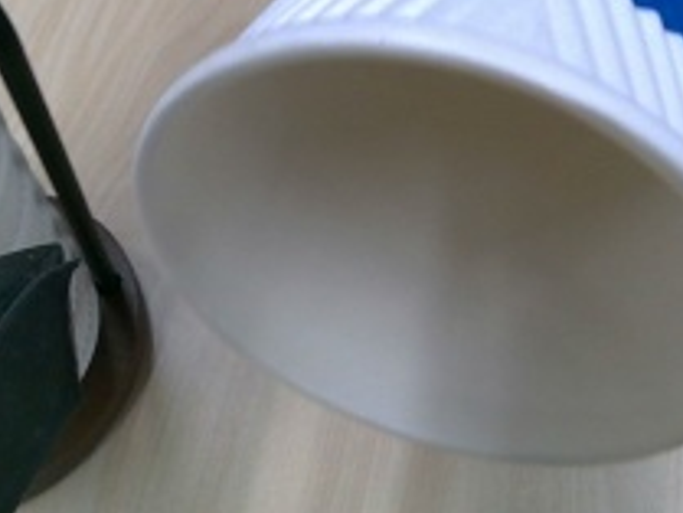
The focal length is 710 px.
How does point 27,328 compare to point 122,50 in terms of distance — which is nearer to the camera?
point 27,328

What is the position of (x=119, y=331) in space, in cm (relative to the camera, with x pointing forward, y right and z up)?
(21.4, -6.8, -2.3)

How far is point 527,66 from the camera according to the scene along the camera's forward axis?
0.062 meters

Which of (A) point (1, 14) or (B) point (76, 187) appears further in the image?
(B) point (76, 187)

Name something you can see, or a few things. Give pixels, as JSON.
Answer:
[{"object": "cup", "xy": [468, 243]}]

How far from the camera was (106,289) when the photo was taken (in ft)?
0.715

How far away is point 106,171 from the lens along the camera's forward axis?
260 millimetres

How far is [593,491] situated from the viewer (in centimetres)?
21.0

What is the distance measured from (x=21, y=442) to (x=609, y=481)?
0.595 ft

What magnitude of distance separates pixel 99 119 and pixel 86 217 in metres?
0.101

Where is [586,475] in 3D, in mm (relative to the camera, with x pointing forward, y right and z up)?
(213, 72, -64)

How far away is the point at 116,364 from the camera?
209mm

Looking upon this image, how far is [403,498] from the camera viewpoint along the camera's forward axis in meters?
0.206

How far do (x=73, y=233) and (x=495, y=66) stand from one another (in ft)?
0.512

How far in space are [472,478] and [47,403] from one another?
0.503ft

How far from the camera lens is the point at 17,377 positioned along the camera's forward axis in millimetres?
76

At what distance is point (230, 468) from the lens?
20.7cm
